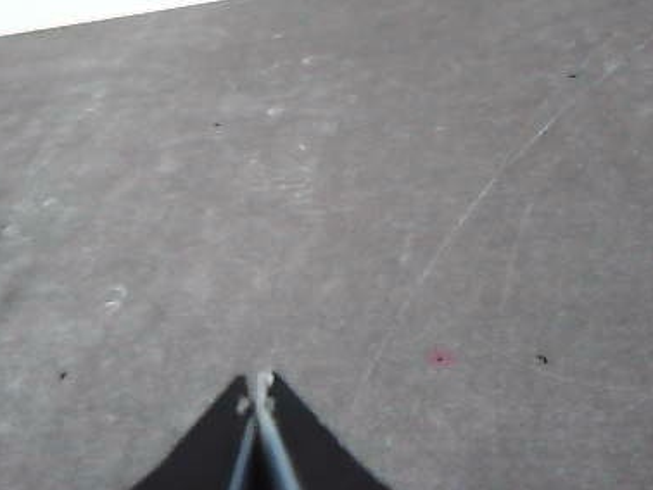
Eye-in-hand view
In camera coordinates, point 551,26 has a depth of 55.6 centimeters.
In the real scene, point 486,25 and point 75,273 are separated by 35.4 centimeters, point to point.
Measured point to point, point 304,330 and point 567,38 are 31.6 centimeters apart.
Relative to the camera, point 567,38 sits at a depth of 53.4 centimeters.
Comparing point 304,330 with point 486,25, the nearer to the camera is point 304,330.
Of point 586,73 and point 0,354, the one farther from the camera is point 586,73.
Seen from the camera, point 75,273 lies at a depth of 39.2 centimeters.
